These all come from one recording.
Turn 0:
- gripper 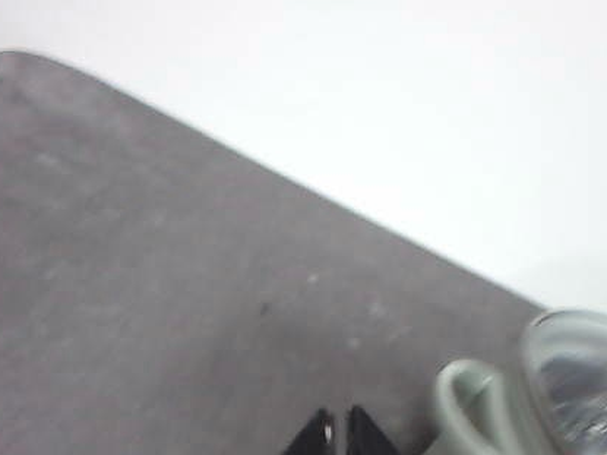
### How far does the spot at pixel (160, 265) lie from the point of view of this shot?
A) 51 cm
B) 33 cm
A) 51 cm

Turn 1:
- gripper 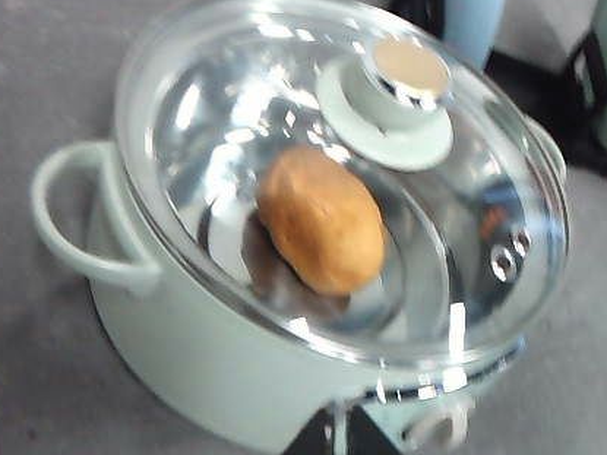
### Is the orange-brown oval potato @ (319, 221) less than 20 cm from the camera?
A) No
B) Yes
A) No

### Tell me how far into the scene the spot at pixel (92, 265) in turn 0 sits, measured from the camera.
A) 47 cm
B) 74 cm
A) 47 cm

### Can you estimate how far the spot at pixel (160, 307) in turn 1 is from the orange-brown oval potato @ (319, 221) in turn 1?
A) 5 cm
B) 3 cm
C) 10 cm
C) 10 cm

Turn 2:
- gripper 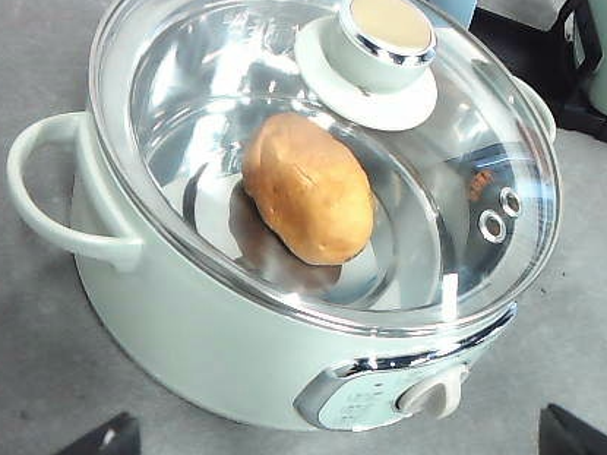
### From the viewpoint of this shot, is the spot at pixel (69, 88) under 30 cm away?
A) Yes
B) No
B) No

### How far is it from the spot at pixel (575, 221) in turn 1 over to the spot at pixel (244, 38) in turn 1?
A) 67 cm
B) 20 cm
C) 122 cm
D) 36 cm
D) 36 cm

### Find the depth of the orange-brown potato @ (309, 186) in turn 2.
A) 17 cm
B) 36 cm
B) 36 cm

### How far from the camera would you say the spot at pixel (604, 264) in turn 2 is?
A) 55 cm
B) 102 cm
A) 55 cm

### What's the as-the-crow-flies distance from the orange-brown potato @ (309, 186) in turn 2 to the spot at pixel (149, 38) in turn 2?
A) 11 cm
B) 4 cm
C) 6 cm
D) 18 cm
A) 11 cm

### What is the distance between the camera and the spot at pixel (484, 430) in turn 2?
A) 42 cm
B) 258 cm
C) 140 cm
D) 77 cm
A) 42 cm

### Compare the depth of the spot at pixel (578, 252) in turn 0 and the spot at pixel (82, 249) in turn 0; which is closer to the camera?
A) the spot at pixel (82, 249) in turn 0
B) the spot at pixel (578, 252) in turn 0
A) the spot at pixel (82, 249) in turn 0

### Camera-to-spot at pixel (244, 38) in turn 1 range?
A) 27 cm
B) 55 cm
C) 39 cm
C) 39 cm

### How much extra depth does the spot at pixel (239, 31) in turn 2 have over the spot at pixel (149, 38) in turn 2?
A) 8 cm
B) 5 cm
B) 5 cm

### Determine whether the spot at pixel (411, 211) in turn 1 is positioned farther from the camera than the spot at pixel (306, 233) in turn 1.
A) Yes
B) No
A) Yes

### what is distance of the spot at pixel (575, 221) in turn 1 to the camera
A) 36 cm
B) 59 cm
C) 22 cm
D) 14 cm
B) 59 cm

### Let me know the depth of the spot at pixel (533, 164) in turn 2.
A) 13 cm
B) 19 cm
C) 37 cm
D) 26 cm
C) 37 cm

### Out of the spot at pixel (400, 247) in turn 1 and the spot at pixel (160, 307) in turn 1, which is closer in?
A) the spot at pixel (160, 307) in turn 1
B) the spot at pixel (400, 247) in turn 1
A) the spot at pixel (160, 307) in turn 1

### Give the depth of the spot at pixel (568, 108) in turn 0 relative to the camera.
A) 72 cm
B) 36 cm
A) 72 cm

